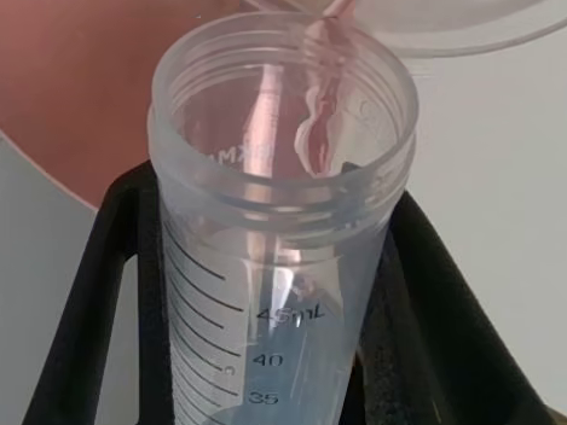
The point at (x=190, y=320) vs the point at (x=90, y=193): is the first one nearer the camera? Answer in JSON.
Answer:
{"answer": true}
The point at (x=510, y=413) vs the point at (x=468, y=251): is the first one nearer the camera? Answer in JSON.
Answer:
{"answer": true}
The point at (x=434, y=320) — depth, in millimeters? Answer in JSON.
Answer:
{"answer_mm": 99}
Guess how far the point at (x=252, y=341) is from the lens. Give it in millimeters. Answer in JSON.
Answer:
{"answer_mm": 110}
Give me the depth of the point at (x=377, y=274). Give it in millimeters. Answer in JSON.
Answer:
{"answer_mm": 110}
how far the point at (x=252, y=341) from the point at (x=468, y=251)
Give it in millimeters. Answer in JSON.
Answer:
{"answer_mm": 226}
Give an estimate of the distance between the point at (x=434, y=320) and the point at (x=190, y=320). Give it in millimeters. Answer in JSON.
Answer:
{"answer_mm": 34}
